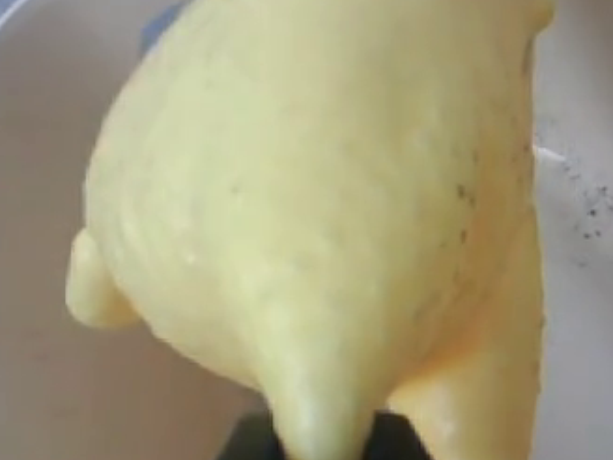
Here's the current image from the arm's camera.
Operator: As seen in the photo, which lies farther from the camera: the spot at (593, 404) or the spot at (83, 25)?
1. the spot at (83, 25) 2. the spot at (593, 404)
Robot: 2.
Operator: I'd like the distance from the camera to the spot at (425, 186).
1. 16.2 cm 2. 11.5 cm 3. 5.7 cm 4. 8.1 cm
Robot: 2.
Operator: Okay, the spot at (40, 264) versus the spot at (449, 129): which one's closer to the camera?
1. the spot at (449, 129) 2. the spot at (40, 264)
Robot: 1.
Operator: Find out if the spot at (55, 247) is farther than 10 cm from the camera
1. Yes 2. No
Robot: 1.
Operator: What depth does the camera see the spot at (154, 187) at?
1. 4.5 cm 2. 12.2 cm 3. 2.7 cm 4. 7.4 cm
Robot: 2.
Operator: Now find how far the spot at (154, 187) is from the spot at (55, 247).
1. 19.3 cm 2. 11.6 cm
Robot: 2.
